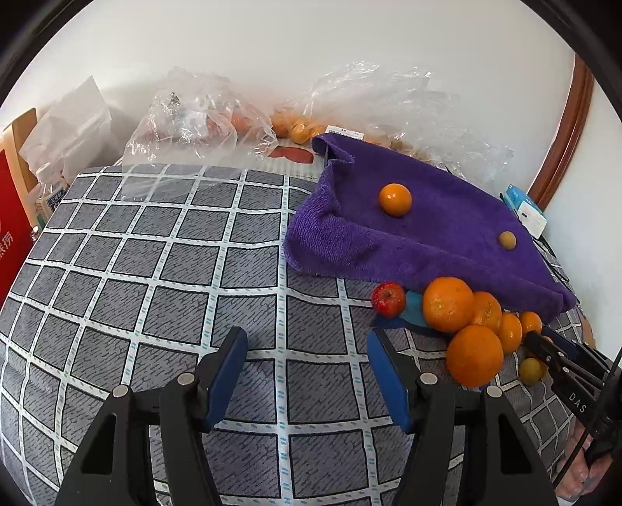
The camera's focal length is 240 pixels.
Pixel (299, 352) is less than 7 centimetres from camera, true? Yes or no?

no

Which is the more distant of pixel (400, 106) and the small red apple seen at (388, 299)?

pixel (400, 106)

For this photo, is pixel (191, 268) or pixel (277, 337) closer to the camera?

pixel (277, 337)

